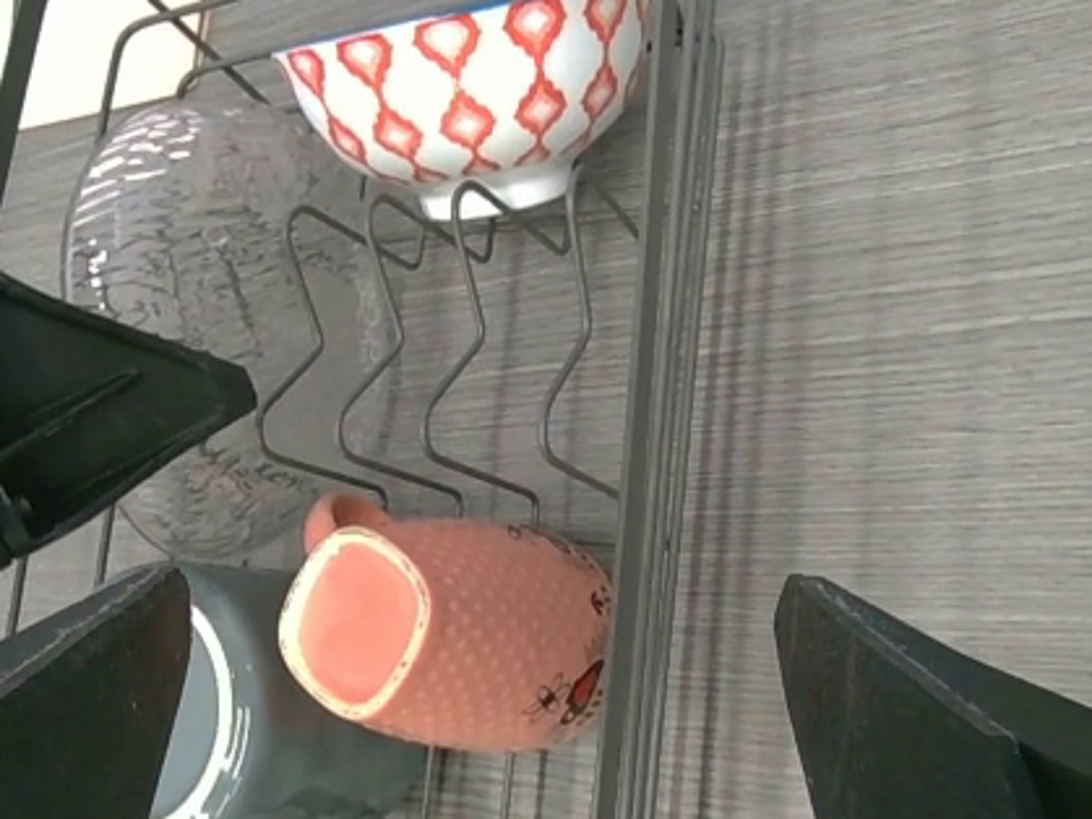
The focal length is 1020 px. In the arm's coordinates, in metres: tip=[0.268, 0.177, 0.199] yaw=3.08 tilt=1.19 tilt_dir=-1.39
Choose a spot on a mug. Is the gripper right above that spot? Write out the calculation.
Mug: pixel (454, 635)
Spot straight below the gripper: (800, 672)
Offset right in the picture ≈ -0.054 m
Offset up in the picture ≈ 0.005 m
Picture right, in the arm's axes = (cos(yaw), sin(yaw)) = (cos(3.08), sin(3.08)) = (-0.998, 0.062)
Picture up, in the arm's axes = (-sin(yaw), cos(yaw)) = (-0.062, -0.998)
Move = offset right × picture right + offset up × picture up = -0.054 × (-0.998, 0.062) + 0.005 × (-0.062, -0.998) = (0.054, -0.008) m
Goal = tip + move = (0.268, 0.177) + (0.054, -0.008) = (0.322, 0.169) m
Distance to move = √(0.054² + (-0.008)²) = 0.055 m
Lined up (within 0.02 m)? 0.055 ≥ 0.02, so no
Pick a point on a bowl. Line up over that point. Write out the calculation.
Bowl: pixel (488, 95)
Spot straight below the gripper: (800, 672)
Offset right in the picture ≈ -0.044 m
Offset up in the picture ≈ 0.145 m
Picture right, in the arm's axes = (cos(yaw), sin(yaw)) = (cos(3.08), sin(3.08)) = (-0.998, 0.062)
Picture up, in the arm's axes = (-sin(yaw), cos(yaw)) = (-0.062, -0.998)
Move = offset right × picture right + offset up × picture up = -0.044 × (-0.998, 0.062) + 0.145 × (-0.062, -0.998) = (0.035, -0.147) m
Goal = tip + move = (0.268, 0.177) + (0.035, -0.147) = (0.303, 0.030) m
Distance to move = √(0.035² + (-0.147)²) = 0.151 m
Already lined up (within 0.02 m)? 0.151 ≥ 0.02, so no
